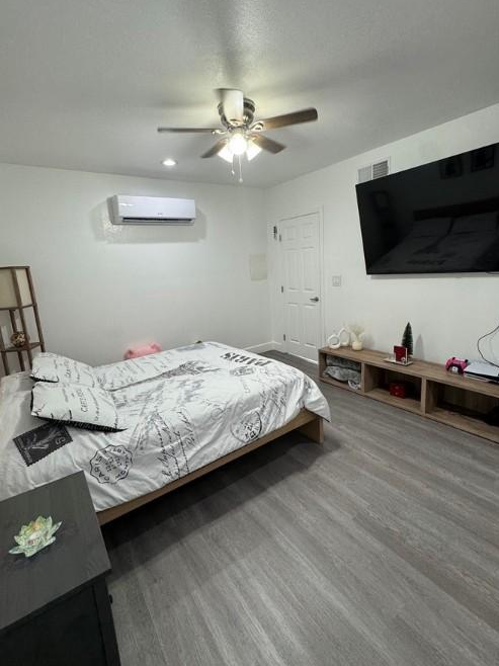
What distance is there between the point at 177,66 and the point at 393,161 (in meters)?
2.34

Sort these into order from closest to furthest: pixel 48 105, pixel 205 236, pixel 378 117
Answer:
pixel 48 105 < pixel 378 117 < pixel 205 236

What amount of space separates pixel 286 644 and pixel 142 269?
352cm

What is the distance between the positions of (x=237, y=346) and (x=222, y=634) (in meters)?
3.61

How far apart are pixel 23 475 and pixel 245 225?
3.99m

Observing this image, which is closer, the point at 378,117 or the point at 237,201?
the point at 378,117

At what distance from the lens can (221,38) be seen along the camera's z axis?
1476mm

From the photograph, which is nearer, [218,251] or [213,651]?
[213,651]

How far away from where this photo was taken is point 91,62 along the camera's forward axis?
1.58 meters

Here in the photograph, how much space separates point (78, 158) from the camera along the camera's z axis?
2.89 metres

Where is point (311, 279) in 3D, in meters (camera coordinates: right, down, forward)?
(0.84, -0.75, 4.28)

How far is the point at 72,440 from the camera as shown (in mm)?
1632

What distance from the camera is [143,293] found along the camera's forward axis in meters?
3.84

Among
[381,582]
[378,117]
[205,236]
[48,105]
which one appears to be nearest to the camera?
[381,582]

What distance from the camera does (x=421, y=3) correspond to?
4.44 feet

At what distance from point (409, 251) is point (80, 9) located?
2.98 m

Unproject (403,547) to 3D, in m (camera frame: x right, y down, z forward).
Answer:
(0.80, 1.11, 1.71)

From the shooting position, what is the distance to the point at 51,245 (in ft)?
10.5

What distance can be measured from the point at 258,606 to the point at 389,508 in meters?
0.96

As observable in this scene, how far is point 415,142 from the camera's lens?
2.91m

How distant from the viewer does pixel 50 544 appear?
1.02 meters

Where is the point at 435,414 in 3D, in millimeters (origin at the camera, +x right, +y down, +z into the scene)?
(1693, 728, 2940)
